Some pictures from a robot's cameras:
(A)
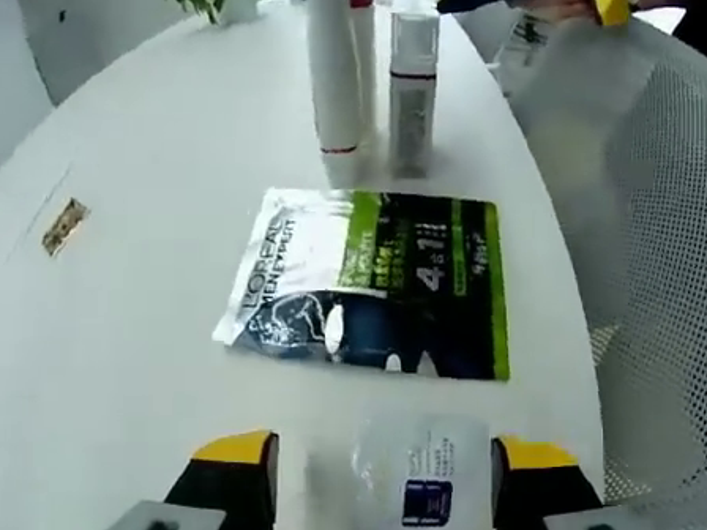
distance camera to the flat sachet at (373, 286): 18.3 cm
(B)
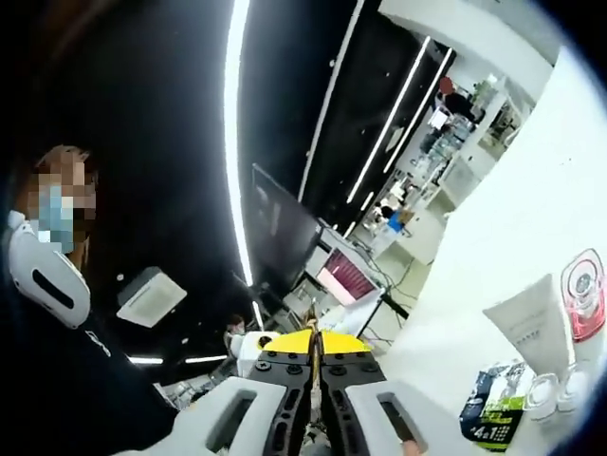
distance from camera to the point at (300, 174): 346.5 cm
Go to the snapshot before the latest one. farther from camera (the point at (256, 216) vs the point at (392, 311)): the point at (256, 216)
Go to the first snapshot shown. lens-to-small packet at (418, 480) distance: 12.7 cm
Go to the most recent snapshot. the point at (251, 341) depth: 24.3 cm
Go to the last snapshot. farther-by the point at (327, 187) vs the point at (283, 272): 346.9 cm
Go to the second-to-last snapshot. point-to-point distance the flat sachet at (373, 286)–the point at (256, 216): 10.3 cm
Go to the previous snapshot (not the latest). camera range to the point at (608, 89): 19.9 cm
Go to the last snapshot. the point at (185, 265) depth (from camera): 260.6 cm
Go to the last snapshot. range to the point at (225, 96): 113.0 cm
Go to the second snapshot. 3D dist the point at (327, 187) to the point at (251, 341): 446.7 cm
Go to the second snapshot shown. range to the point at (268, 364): 6.7 cm
